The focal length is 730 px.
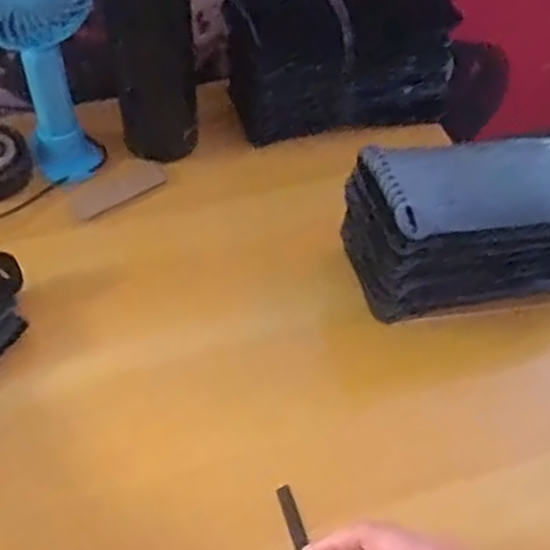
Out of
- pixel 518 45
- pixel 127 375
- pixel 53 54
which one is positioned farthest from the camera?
pixel 518 45

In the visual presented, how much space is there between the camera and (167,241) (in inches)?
24.82

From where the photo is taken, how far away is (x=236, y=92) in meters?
0.701

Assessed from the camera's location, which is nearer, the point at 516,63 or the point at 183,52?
the point at 183,52

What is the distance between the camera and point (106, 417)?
1.718 ft

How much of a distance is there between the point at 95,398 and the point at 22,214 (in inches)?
7.68

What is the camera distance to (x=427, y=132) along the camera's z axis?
709 mm

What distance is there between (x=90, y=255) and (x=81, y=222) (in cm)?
3.6

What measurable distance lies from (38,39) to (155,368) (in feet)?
0.934

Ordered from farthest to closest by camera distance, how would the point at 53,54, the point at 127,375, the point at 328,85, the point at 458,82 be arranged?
the point at 458,82 > the point at 328,85 > the point at 53,54 > the point at 127,375

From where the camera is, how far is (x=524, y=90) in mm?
1369

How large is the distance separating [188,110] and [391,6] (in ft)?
0.688

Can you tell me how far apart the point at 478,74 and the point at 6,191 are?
0.595 metres

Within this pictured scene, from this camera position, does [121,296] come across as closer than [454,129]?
Yes

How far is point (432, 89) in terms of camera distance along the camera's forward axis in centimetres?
71.9

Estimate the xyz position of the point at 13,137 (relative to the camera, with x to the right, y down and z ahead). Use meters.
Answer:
(-0.234, -0.124, 0.650)

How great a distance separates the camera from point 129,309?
585 millimetres

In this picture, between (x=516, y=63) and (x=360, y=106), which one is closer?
(x=360, y=106)

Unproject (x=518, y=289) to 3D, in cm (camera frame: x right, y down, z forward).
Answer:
(19.5, 1.2, 58.3)

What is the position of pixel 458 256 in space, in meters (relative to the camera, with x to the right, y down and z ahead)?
(0.132, -0.013, 0.524)

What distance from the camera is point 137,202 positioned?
0.642 meters

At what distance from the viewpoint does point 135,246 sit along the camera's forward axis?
2.026 ft

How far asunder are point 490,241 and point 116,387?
0.972ft
